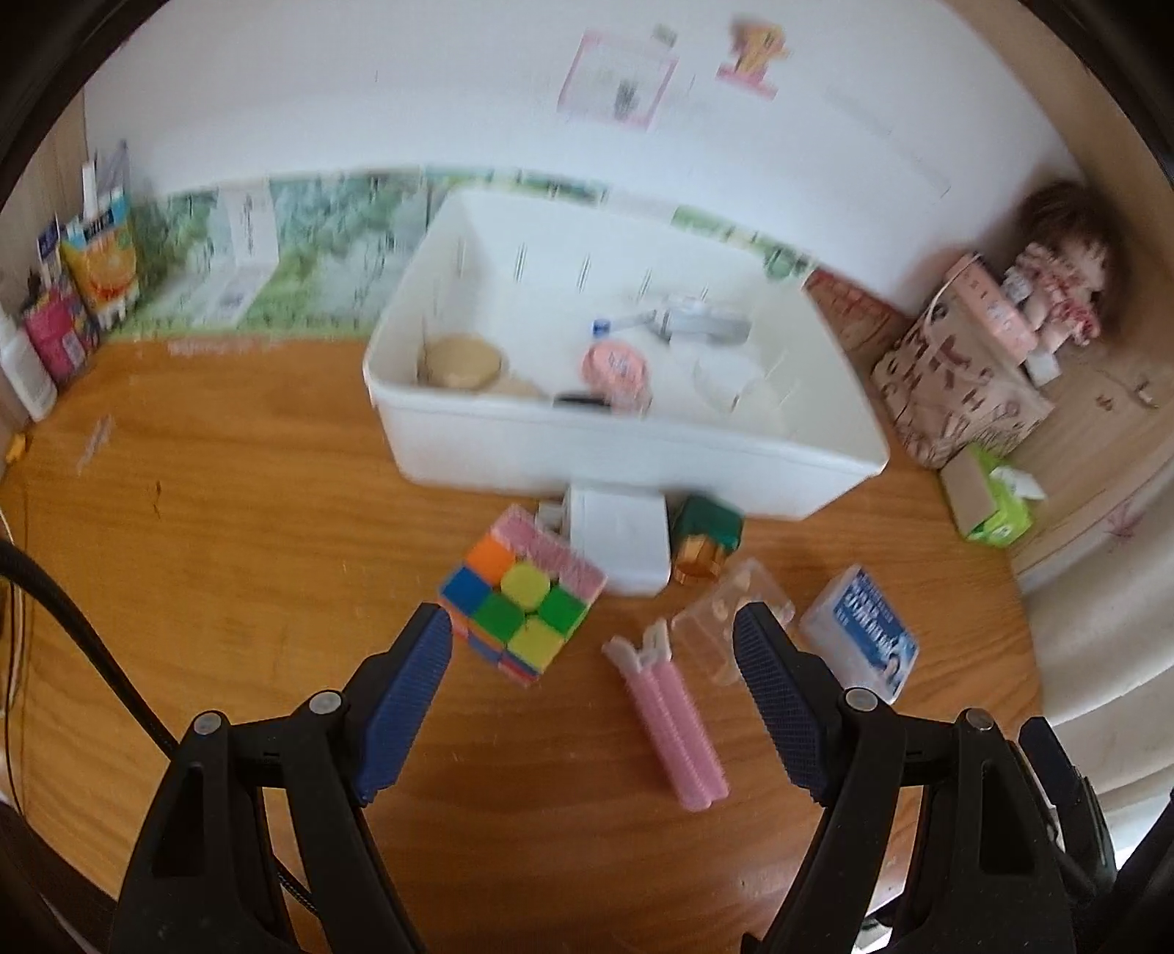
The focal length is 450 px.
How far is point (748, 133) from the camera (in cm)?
26.3
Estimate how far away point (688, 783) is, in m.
0.187
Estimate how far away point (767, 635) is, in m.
0.094
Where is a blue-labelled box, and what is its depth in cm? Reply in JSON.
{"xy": [859, 632], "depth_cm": 24.1}
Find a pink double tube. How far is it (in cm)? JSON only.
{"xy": [676, 720], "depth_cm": 20.3}
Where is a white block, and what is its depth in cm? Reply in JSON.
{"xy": [621, 536], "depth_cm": 23.8}
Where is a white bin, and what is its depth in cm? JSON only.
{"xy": [632, 441], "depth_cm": 21.7}
